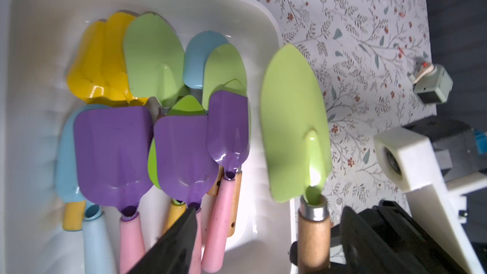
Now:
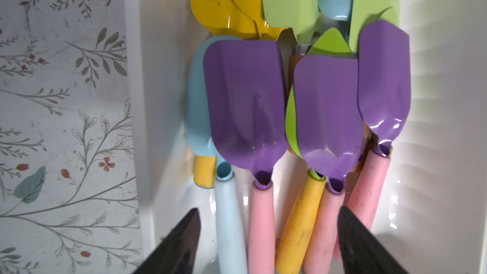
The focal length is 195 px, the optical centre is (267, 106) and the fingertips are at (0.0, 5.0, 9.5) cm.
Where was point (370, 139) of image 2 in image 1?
[222, 170]
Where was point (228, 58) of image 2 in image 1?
[96, 123]
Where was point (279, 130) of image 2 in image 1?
[142, 172]
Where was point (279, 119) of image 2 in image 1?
[142, 163]
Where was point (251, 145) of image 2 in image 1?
[116, 186]
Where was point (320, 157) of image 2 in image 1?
[176, 187]
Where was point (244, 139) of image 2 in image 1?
[110, 182]
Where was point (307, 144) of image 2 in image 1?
[165, 179]
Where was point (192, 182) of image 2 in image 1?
[61, 228]
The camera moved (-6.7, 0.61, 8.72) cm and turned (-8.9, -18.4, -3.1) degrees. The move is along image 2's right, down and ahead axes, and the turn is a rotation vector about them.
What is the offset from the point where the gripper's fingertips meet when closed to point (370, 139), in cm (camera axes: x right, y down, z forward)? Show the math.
In image 1: (222, 170)
Lens distortion: small
With the camera's turn undone = (222, 170) rotated by (8.9, 18.4, 3.1) degrees = (284, 136)
Disparity in x = 284 - 370 = -86 px
Pixels from centre = 284 - 267 = 17 px
Depth = (focal length * move right - pixels from centre * move ahead) / disparity = (195 * (-6.7) - 17 * 8.72) / (-86) = (-1306.5 - 148.24) / (-86) = -1454.74 / (-86) = 16.9 cm
Right of the camera: about 8.8 cm
Down from the camera: about 2.7 cm
Offset = (right, down, depth) - fingertips = (8.8, 2.7, 16.9) - (0.0, 5.0, 9.5) = (8.8, -2.3, 7.4) cm
If I closed now, would that point be between the fingertips? no
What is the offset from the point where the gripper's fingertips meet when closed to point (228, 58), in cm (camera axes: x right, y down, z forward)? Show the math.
In image 1: (96, 123)
Lens distortion: small
With the camera's turn undone = (96, 123) rotated by (8.9, 18.4, 3.1) degrees = (185, 86)
Disparity in x = 185 - 228 = -43 px
Pixels from centre = 185 - 267 = -82 px
Depth = (focal length * move right - pixels from centre * move ahead) / disparity = (195 * (-6.7) - (-82) * 8.72) / (-43) = (-1306.5 - (-715.04)) / (-43) = -591.46 / (-43) = 13.8 cm
Right of the camera: about -2.8 cm
Down from the camera: about -3.2 cm
Offset = (right, down, depth) - fingertips = (-2.8, -3.2, 13.8) - (0.0, 5.0, 9.5) = (-2.8, -8.2, 4.3) cm
If I closed now, would that point be between the fingertips? no
